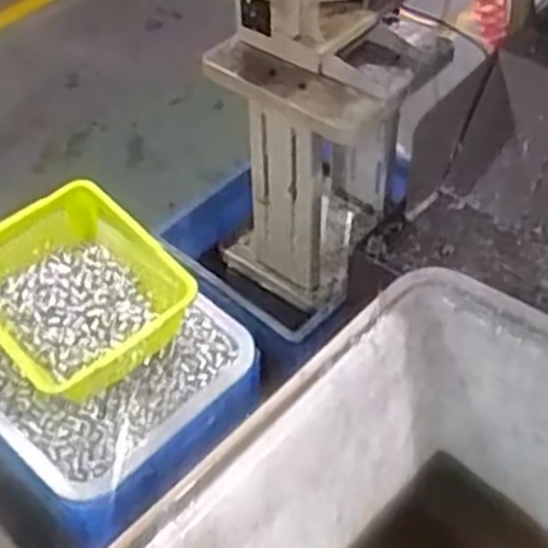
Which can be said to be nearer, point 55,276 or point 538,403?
point 538,403

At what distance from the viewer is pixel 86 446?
1.268 metres

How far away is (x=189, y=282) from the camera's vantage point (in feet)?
4.154

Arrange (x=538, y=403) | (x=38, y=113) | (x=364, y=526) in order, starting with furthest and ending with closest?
(x=38, y=113)
(x=364, y=526)
(x=538, y=403)

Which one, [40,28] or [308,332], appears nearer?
[308,332]

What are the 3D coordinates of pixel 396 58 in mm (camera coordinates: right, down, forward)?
(191, -335, 1341)

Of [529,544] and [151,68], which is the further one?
[151,68]

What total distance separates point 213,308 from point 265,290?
0.655 ft

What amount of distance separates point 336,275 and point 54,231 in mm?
494

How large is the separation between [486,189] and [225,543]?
0.551 meters

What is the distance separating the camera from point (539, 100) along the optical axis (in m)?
1.102

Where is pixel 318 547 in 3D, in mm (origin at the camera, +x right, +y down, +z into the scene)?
(61, 367, 1234)

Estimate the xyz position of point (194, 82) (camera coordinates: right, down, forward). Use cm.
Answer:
(-19.2, -46.3, 209.4)

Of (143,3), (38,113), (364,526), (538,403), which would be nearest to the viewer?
(538,403)

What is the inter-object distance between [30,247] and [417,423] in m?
0.647

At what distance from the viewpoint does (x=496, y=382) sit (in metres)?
1.200

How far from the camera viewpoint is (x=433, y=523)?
4.456 ft

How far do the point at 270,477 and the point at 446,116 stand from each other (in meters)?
0.509

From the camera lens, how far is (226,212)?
5.366 ft

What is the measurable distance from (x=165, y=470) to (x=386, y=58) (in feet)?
2.289

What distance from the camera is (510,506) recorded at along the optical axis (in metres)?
1.332

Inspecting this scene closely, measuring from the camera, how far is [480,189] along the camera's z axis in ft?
3.793

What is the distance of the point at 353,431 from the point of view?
1231 mm
